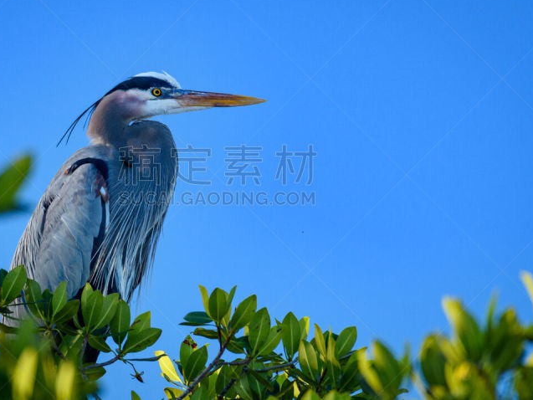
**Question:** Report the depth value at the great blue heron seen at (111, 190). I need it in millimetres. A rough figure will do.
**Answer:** 1084 mm

